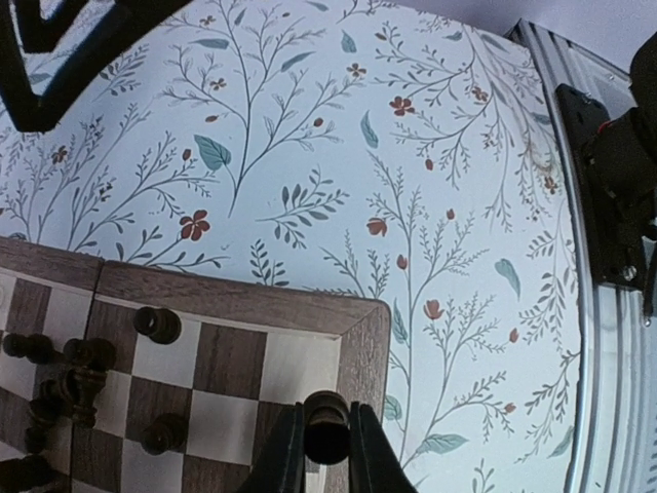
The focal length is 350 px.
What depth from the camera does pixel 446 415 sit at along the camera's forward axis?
167 millimetres

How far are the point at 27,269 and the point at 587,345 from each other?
349 millimetres

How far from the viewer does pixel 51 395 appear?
11.6 cm

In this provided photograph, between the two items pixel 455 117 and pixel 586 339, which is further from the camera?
pixel 455 117

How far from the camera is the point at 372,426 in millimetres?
78

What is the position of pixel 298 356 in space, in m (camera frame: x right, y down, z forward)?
(-0.012, 0.050, 0.147)

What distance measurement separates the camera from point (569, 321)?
0.629 feet

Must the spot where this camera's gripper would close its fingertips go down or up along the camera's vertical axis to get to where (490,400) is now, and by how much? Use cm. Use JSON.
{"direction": "down", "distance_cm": 3.9}

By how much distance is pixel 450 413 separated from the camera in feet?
0.55

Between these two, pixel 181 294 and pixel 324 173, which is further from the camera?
pixel 324 173

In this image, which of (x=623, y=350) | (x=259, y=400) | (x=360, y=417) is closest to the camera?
(x=360, y=417)

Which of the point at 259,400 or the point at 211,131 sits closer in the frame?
the point at 259,400

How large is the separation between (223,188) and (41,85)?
21.5 cm

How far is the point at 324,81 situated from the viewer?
23.5cm

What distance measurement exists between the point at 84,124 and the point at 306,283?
0.650 feet

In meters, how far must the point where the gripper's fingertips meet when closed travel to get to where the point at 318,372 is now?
0.05

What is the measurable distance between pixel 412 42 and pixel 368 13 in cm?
5.2

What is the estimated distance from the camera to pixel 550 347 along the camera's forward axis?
185 mm

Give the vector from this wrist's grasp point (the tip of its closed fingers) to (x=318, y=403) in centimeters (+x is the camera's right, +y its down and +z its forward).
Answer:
(-0.2, -0.4, 0.2)

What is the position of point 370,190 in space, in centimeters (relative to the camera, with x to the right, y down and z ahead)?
(2.7, -3.1, 20.7)

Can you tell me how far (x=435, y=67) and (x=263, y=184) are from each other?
17.7cm

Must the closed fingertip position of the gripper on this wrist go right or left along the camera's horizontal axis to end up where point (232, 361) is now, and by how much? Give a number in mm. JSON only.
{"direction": "left", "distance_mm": 41}

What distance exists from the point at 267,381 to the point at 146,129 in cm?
17.8

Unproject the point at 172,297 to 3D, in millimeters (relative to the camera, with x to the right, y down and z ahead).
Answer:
(-70, 25, 149)

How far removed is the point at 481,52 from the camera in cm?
27.4

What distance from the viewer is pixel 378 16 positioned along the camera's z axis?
0.27 meters

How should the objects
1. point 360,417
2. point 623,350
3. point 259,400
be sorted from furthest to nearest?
point 623,350, point 259,400, point 360,417
